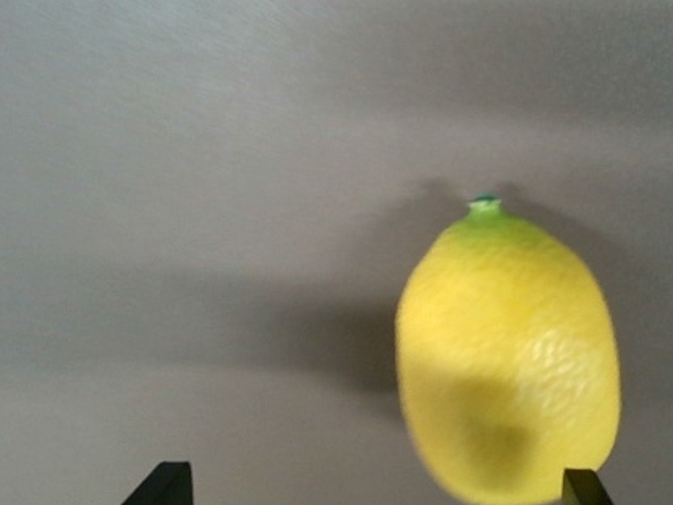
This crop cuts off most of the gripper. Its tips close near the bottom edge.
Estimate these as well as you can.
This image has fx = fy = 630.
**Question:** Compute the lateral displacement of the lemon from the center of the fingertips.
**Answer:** About 3.2 centimetres to the right, I think.

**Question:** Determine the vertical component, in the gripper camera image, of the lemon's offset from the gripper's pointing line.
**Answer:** It's 4.5 centimetres up.

